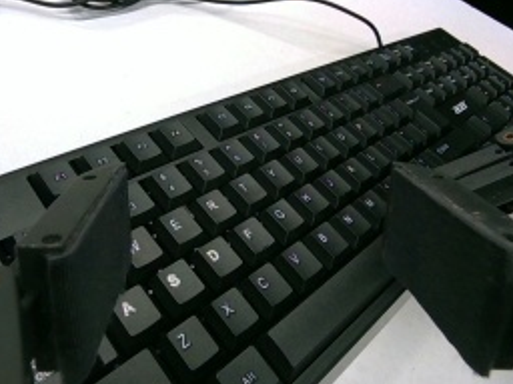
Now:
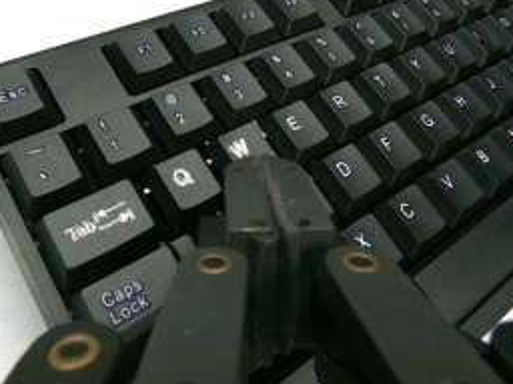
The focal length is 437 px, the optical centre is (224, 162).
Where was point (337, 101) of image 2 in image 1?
[210, 204]
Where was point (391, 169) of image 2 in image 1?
[251, 252]
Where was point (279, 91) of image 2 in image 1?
[165, 200]
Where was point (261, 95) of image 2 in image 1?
[150, 204]
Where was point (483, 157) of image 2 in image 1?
[323, 238]
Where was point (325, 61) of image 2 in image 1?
[201, 175]
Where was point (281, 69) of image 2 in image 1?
[166, 184]
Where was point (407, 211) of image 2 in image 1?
[263, 283]
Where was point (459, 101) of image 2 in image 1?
[305, 197]
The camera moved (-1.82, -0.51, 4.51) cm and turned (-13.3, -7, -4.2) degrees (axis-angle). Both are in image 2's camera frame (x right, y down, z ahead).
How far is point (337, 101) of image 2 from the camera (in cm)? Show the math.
Match in image 1: (210, 204)
Lens distortion: small
Without the rotation = (210, 204) rotated by (13.3, 7, 4.2) degrees = (264, 103)
Shift in x = 264 - 337 = -73 px
Pixels from centre = 264 - 224 = 40 px
Depth = (focal length * move right - pixels from centre * move ahead) / shift = (437 * (-1.82) - 40 * 4.51) / (-73) = (-795.34 - 180.4) / (-73) = -975.74 / (-73) = 13.4 cm
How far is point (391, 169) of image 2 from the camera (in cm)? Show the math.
Match in image 1: (251, 252)
Lens distortion: small
Without the rotation = (251, 252) rotated by (13.3, 7, 4.2) degrees = (301, 153)
Shift in x = 301 - 391 = -90 px
Pixels from centre = 301 - 224 = 77 px
Depth = (focal length * move right - pixels from centre * move ahead) / shift = (437 * (-1.82) - 77 * 4.51) / (-90) = (-795.34 - 347.27) / (-90) = -1142.61 / (-90) = 12.7 cm
